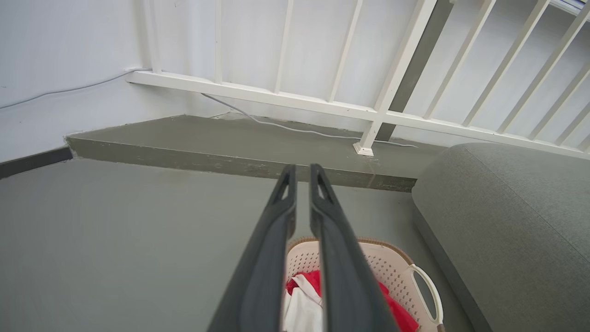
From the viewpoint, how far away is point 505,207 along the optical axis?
428 millimetres

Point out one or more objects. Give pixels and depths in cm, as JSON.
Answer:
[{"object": "laundry basket", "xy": [392, 272], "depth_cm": 48.0}]

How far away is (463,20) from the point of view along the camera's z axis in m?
0.835

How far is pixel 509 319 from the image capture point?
1.237 feet

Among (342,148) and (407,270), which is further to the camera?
(342,148)

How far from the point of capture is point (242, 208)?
651 mm

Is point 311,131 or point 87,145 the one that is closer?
point 87,145

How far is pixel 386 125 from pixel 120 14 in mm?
1021

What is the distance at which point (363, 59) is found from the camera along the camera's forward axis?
93.7 cm

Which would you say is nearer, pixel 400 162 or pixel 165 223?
pixel 165 223

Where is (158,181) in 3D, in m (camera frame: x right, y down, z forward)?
(-0.405, 0.067, 0.665)

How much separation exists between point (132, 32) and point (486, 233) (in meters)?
0.999

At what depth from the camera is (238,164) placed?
0.732 metres

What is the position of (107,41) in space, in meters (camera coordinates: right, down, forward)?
(-0.499, -0.315, 0.579)

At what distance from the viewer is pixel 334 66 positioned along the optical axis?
0.940m

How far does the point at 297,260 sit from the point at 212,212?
0.930 feet

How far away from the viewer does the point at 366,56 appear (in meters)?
0.931

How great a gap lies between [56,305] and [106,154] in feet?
1.411
